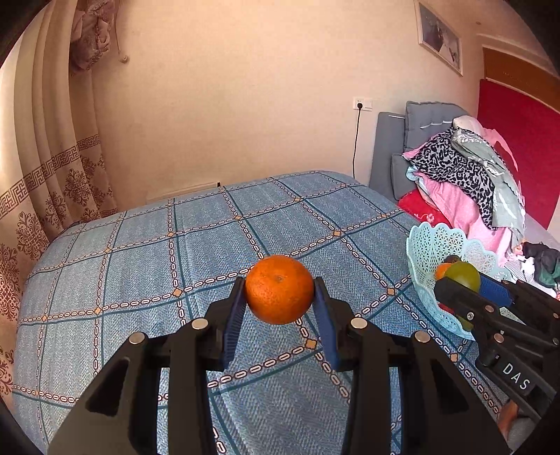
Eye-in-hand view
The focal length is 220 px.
Q1. would the pale blue lattice basket at (428,245) travel farther from the camera or closer to it on its way to the orange at (279,285)?
1: farther
2: closer
A1. 2

Q2. Is the orange at (279,285) narrower than a width of 9 centimeters?
1: No
2: Yes
A2. 2

Q3. Compared with the blue patterned cloth at (148,269), is the pale blue lattice basket at (428,245) further right or left in the photo?
1: right
2: left
A3. 1

Q4. which direction does the orange at (279,285) need to be dragged to reach the pale blue lattice basket at (428,245), right or left?
1: left
2: right
A4. 2

Q5. What depth direction, closer to the camera or farther from it, takes the orange at (279,285) to the blue patterned cloth at (148,269)?
1: farther
2: closer
A5. 1

